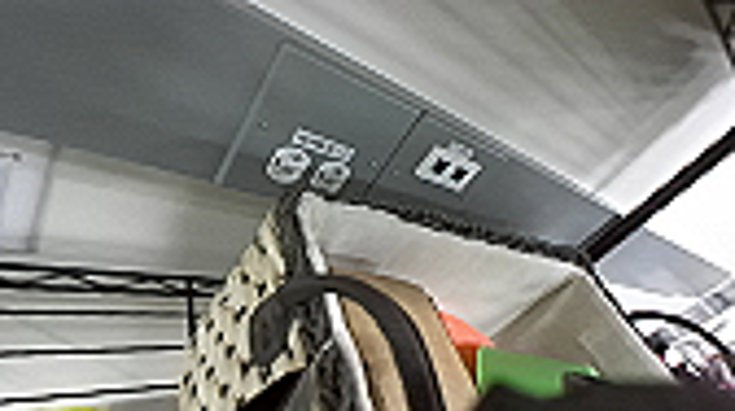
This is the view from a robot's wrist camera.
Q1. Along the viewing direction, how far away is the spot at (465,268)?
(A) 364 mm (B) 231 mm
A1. A

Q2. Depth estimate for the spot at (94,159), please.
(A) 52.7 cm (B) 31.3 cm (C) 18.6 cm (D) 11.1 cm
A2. B

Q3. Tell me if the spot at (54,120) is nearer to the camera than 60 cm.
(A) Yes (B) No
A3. A

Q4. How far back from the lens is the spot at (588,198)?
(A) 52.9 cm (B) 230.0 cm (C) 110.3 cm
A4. A

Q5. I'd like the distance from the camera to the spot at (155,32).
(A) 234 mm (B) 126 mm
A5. A

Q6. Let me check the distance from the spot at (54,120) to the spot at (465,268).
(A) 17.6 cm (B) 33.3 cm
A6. B

